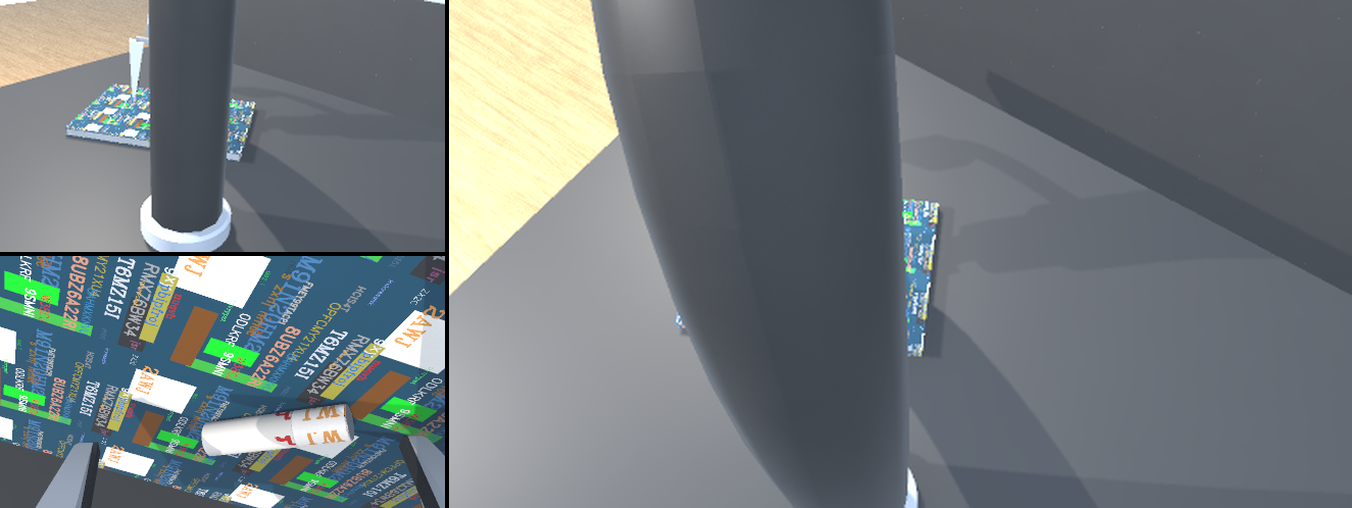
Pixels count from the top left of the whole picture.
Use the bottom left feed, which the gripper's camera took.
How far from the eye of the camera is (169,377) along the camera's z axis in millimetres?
145

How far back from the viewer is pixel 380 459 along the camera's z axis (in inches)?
6.60

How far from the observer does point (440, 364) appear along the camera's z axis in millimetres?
127

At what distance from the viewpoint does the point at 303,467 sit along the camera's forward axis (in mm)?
179

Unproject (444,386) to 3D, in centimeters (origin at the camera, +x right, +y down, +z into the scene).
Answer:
(5.7, 0.1, 13.4)

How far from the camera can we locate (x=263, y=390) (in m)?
0.14

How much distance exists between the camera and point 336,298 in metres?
0.11

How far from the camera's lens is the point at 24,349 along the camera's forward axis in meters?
0.14

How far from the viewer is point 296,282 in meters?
0.11

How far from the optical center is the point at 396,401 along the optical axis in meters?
0.14
